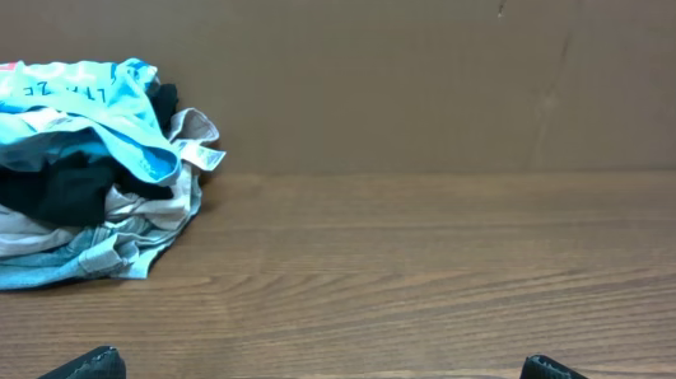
Sideways, where's the light blue T-shirt located at 31,113 compared to the fingertips (m)? Round it.
0.25 meters to the left
how far do the fingers have to go forward to get to the light blue T-shirt located at 31,113
Measure in m. Round it.
0.28 meters
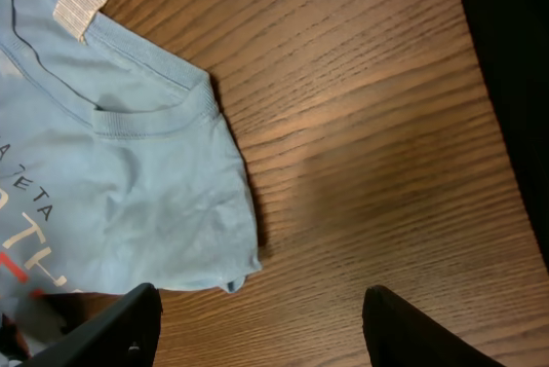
Sideways, where's the light blue short-sleeved cotton T-shirt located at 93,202 compared to the fingertips (m)? Round it.
0.13 meters to the left
how far do the fingers have to go forward to get to the light blue short-sleeved cotton T-shirt
Measure in m. Round it.
0.15 meters
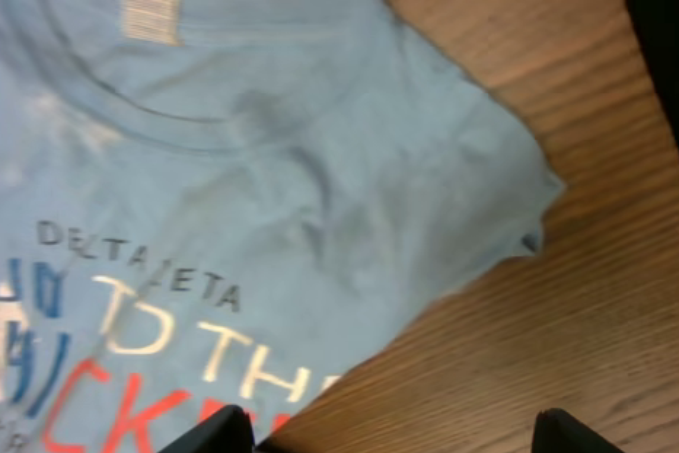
Sideways, where's the T-shirt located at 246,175 compared to the fingertips (m)? Round it.
0.08 meters to the left
how far do the fingers have to go forward to get to the T-shirt
Measure in m. Round it.
0.17 meters
